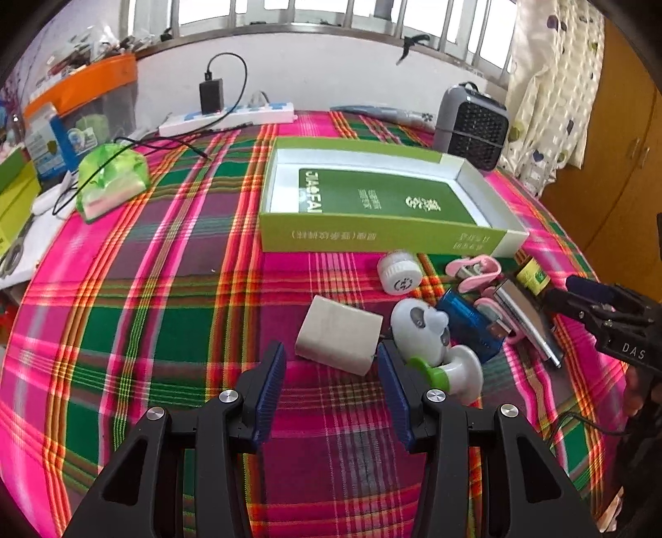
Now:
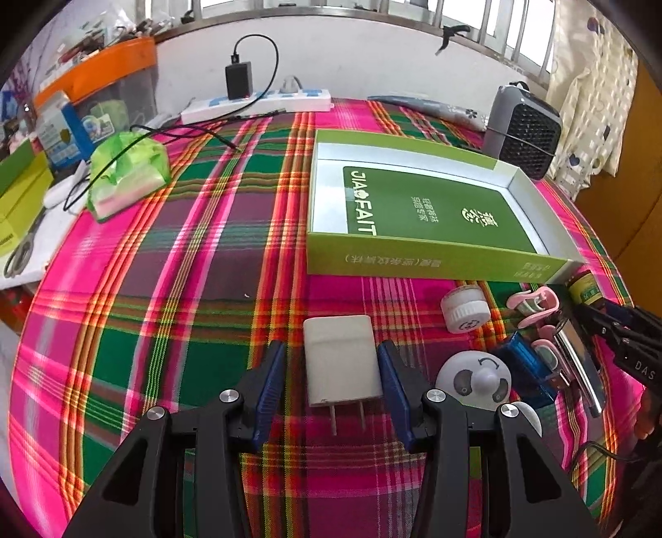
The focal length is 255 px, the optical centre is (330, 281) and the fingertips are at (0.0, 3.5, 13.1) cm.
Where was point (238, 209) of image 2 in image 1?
[208, 206]
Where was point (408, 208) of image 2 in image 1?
[354, 198]
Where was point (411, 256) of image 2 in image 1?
[348, 230]
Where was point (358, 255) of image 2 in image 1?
[303, 231]
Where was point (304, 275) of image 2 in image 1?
[260, 252]
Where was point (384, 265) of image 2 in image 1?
[325, 240]
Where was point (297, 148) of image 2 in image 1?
[261, 155]
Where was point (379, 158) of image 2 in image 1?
[332, 160]
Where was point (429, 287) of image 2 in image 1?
[369, 258]
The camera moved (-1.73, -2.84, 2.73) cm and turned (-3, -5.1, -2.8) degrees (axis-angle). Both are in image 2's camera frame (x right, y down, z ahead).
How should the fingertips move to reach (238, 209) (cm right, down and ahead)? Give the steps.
Same point in image 1: (208, 206)
Lens distortion: too large to triangulate
Depth by eye ≈ 18.8 cm
Right of the camera ≈ -7.3 cm
Down from the camera ≈ -5.8 cm
Offset = (right, down, depth) - fingertips = (-7.3, -5.8, 18.8) - (0.0, 3.5, 13.1) = (-7.3, -9.3, 5.7) cm
Is that point where the fingertips would close? no
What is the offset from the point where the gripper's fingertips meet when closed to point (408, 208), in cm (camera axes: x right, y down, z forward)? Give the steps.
Same point in image 1: (354, 198)
Lens distortion: too large to triangulate
Depth by eye ≈ 19.8 cm
Right of the camera ≈ 6.4 cm
Down from the camera ≈ -6.1 cm
Offset = (right, down, depth) - fingertips = (6.4, -6.1, 19.8) - (0.0, 3.5, 13.1) = (6.4, -9.6, 6.7) cm
Is that point where the fingertips would close? no
